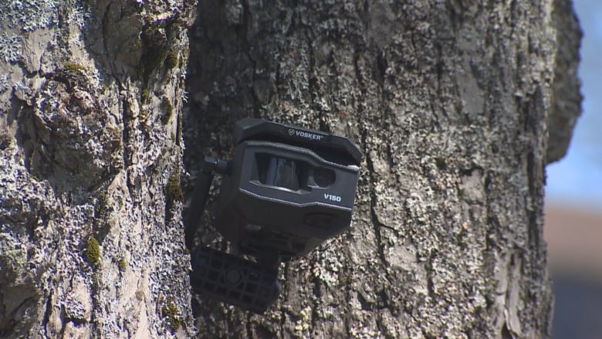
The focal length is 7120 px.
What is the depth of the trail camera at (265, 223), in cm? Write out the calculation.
Edges: (295, 126), (249, 311)
Real size ≈ 16.1 cm
Size in the image = √((295 - 249)² + (311 - 126)²) = 191 px
Distance = focal length × real size / size in the image = 7120 × 16.1 / 191 = 600.2 cm
